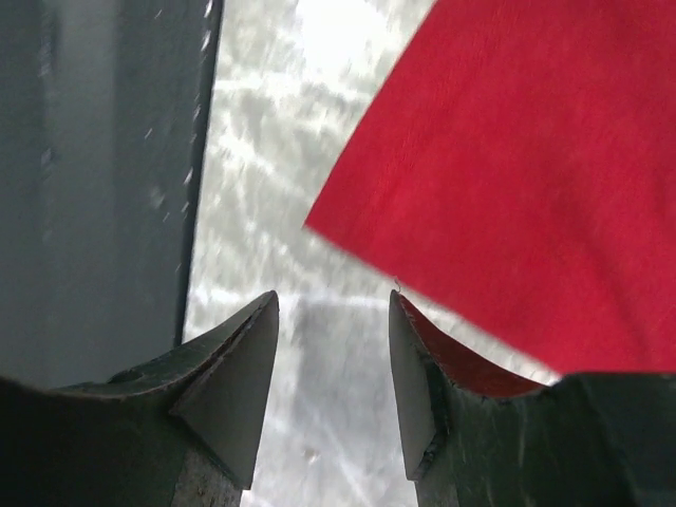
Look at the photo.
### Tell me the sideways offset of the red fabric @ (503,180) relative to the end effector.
Right: 6 centimeters

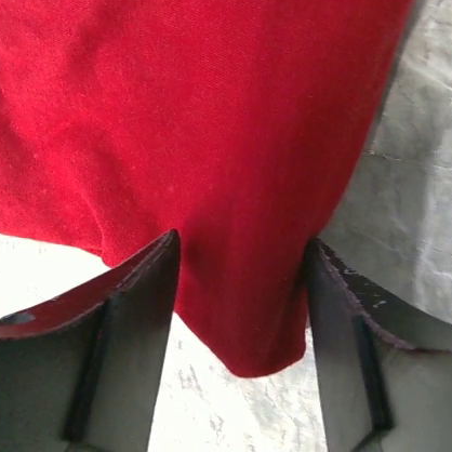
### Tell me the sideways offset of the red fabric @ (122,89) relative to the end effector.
Left: 4 centimeters

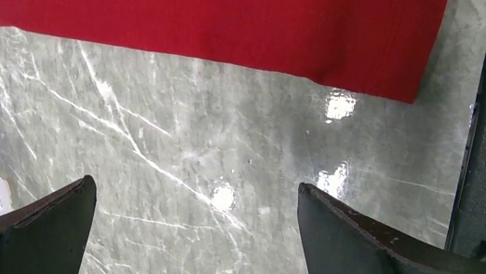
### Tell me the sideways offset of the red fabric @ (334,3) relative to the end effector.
Right: 7 centimeters

